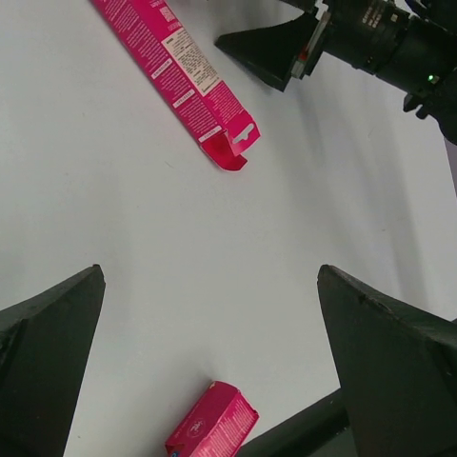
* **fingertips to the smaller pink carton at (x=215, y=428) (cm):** 18.1
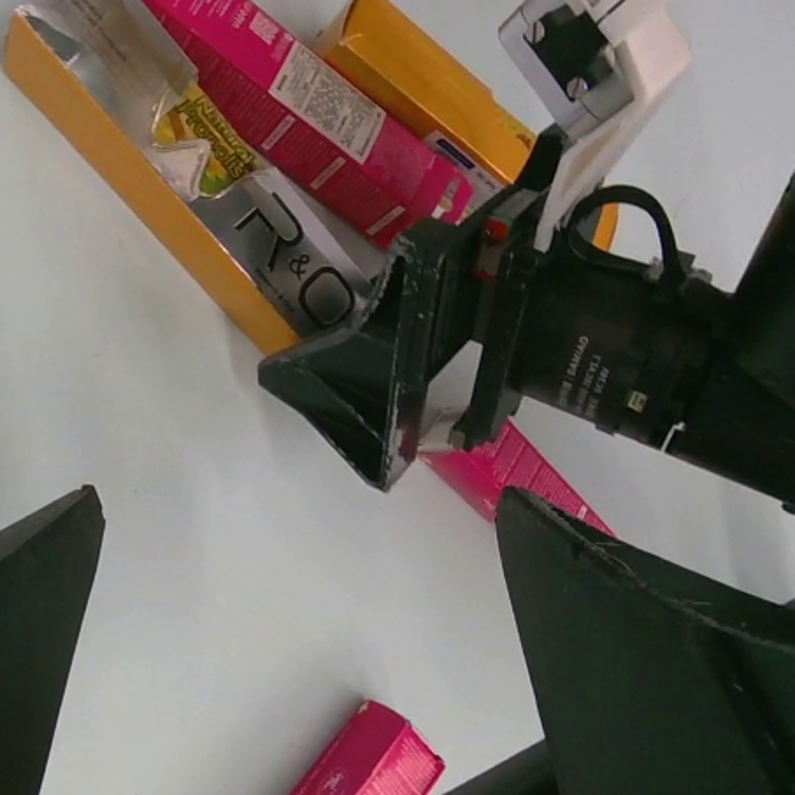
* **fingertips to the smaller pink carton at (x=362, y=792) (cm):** 19.9
